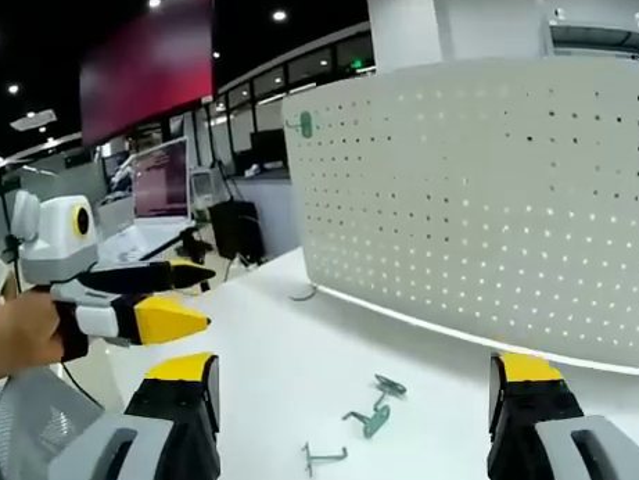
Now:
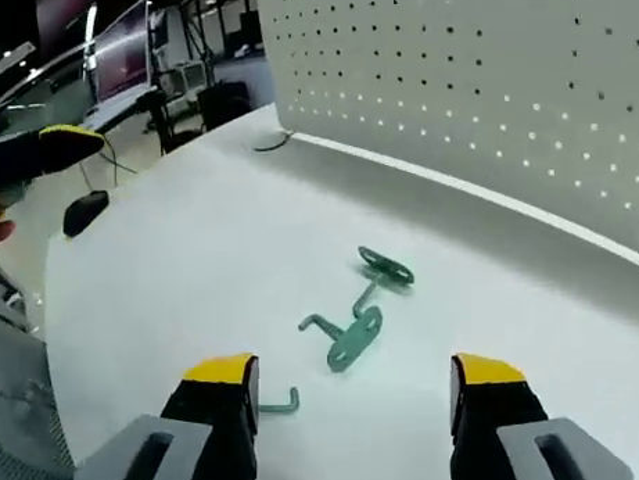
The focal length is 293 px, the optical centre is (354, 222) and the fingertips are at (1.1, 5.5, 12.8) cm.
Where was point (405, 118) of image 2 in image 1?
[407, 286]
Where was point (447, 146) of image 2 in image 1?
[442, 303]
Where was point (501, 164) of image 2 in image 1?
[478, 317]
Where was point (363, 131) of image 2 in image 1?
[376, 290]
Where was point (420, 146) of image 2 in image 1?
[422, 302]
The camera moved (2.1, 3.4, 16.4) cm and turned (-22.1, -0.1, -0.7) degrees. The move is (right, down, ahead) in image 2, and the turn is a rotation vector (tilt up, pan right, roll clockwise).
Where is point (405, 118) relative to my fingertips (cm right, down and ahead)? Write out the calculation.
In image 1: (407, 286)
Lens distortion: too large to triangulate
Depth: about 27.5 cm
Right of the camera: about 5.1 cm
Down from the camera: about -10.3 cm
From the fingertips = (right, down, depth) - fingertips = (5.1, -10.3, 27.5) - (1.1, 5.5, 12.8) = (4.0, -15.8, 14.7) cm
Would closing now pinch that exact spot? no
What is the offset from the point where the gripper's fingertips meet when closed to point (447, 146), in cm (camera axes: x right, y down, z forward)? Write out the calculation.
In image 1: (442, 303)
Lens distortion: too large to triangulate
Depth: about 26.3 cm
Right of the camera: about 8.8 cm
Down from the camera: about -7.3 cm
From the fingertips = (right, down, depth) - fingertips = (8.8, -7.3, 26.3) - (1.1, 5.5, 12.8) = (7.7, -12.8, 13.5) cm
Would closing now pinch that exact spot? no
